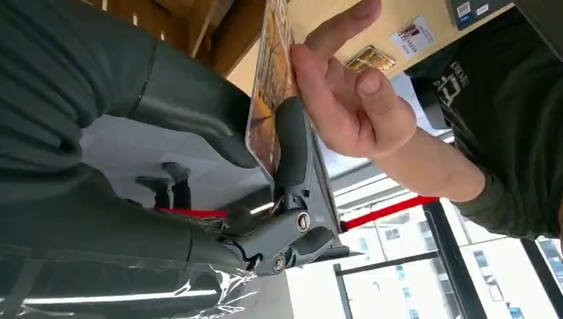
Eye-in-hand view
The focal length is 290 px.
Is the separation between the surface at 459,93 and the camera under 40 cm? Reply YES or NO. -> NO
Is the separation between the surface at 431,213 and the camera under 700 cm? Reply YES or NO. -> YES
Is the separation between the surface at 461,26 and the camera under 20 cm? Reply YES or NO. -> NO
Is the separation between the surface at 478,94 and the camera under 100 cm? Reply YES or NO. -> YES
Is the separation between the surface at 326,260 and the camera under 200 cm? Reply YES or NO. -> YES
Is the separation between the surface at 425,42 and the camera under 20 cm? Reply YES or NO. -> NO
